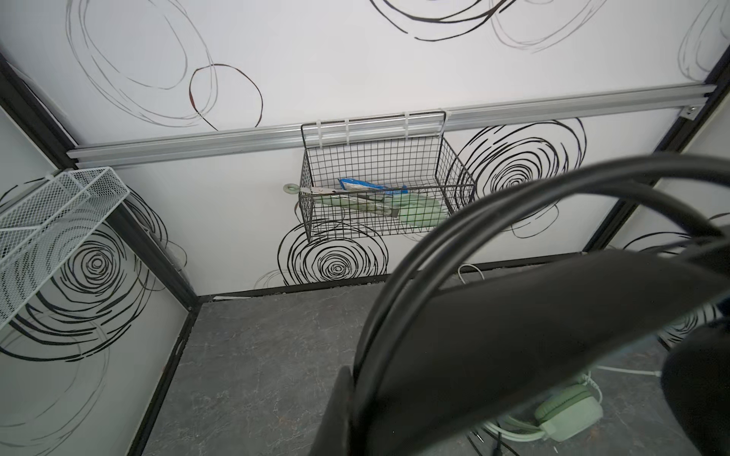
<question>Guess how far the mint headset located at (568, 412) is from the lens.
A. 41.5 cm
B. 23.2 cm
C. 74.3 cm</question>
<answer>A</answer>
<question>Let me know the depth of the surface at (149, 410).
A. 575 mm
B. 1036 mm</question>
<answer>A</answer>
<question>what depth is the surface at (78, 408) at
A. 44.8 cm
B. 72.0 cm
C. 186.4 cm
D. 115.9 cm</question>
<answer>A</answer>
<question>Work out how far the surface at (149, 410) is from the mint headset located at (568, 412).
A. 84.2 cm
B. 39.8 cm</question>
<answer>A</answer>
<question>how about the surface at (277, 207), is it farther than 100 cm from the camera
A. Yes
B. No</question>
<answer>B</answer>
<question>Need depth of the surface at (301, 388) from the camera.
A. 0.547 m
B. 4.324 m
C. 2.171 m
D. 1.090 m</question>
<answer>A</answer>
